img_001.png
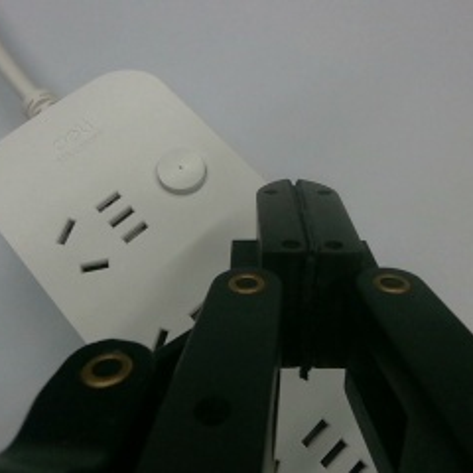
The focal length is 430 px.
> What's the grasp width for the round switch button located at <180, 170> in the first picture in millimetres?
14 mm
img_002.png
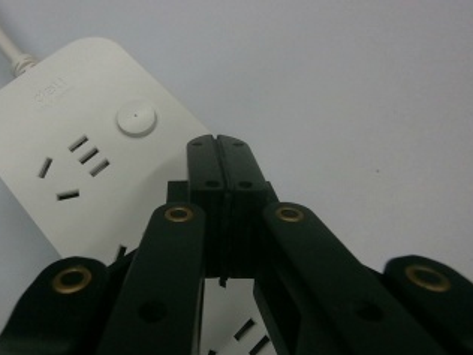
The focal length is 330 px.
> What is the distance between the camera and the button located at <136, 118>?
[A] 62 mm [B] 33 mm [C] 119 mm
C
